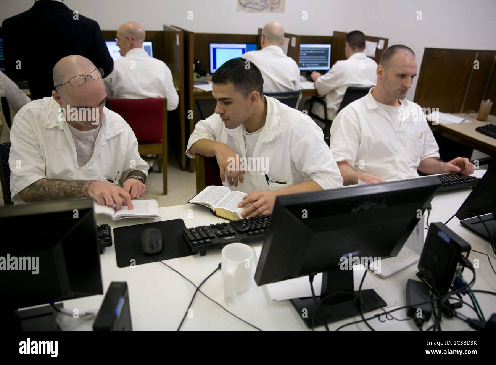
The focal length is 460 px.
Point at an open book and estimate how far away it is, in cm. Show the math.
Pixel: (127, 213)
Edge pixels: (94, 211), (158, 209)
Size in pixels = √((158 - 94)² + (211 - 209)²) = 64 px
Actual size ≈ 21.1 cm
Distance from the camera = focal length × actual size / size in pixels = 460 × 21.1 / 64 = 151.7 cm
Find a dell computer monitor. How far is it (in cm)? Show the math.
Pixel: (340, 237)
Edge pixels: (258, 283), (439, 182)
Size in pixels = √((439 - 258)² + (283 - 182)²) = 207 px
Actual size ≈ 49.8 cm
Distance from the camera = focal length × actual size / size in pixels = 460 × 49.8 / 207 = 110.7 cm
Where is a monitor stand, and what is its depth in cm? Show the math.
Pixel: (337, 299)
Edge pixels: (296, 308), (374, 291)
Size in pixels = √((374 - 296)² + (308 - 291)²) = 80 px
Actual size ≈ 21.0 cm
Distance from the camera = focal length × actual size / size in pixels = 460 × 21.0 / 80 = 120.8 cm
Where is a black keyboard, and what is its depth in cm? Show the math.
Pixel: (226, 233)
Edge pixels: (185, 240), (268, 226)
Size in pixels = √((268 - 185)² + (240 - 226)²) = 84 px
Actual size ≈ 25.8 cm
Distance from the camera = focal length × actual size / size in pixels = 460 × 25.8 / 84 = 141.3 cm
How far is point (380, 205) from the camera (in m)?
1.09
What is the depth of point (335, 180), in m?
1.73
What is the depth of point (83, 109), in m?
1.64
